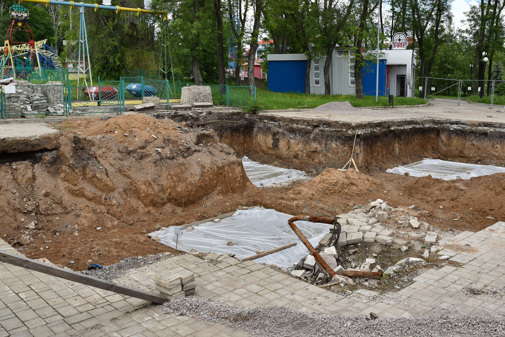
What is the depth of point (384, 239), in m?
6.852
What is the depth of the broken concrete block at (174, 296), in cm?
464.1
